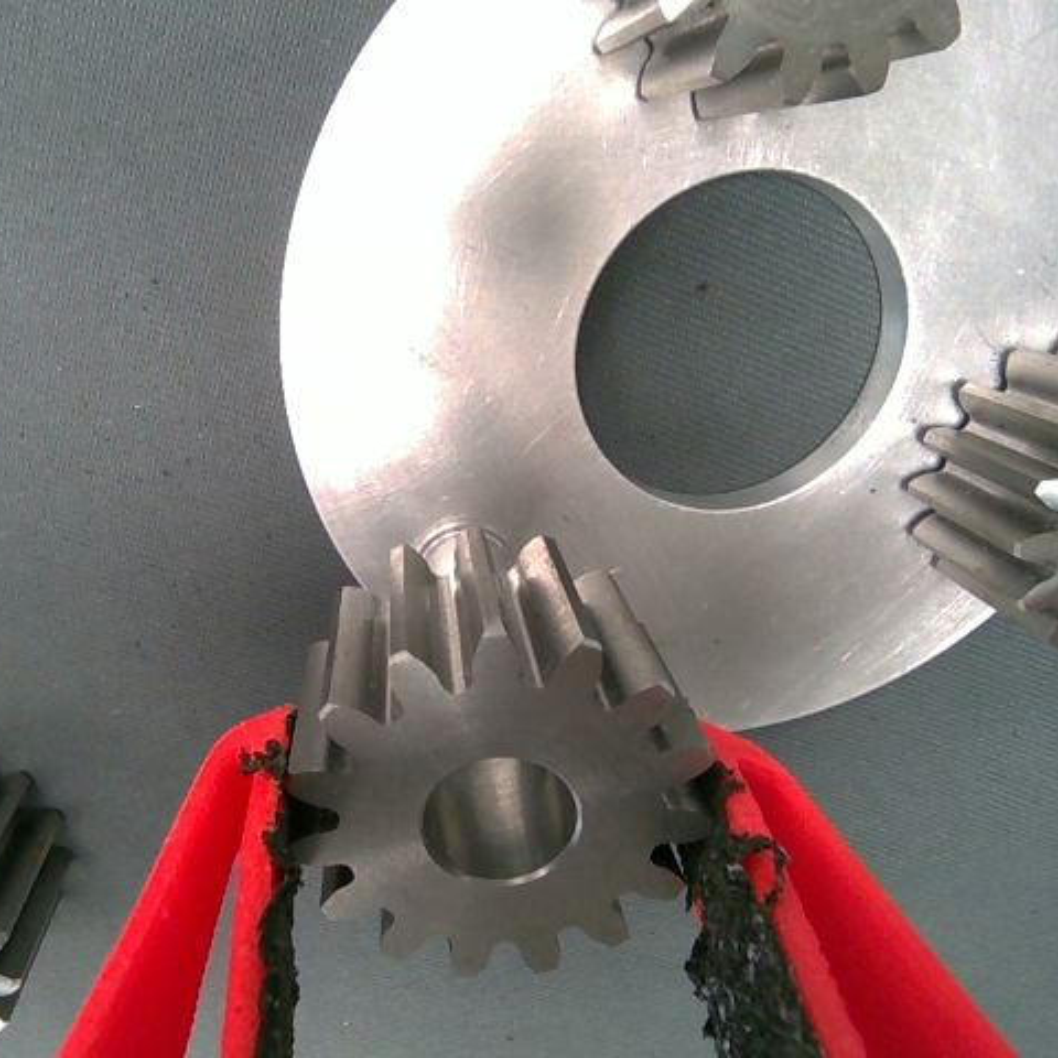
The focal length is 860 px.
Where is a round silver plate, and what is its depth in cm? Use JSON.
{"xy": [490, 155], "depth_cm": 11.8}
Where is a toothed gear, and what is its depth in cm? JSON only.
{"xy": [501, 743], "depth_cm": 8.0}
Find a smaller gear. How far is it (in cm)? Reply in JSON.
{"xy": [750, 56], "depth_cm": 9.2}
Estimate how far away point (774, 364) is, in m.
0.139
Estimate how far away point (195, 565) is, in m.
0.147
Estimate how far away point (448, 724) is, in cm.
7.9
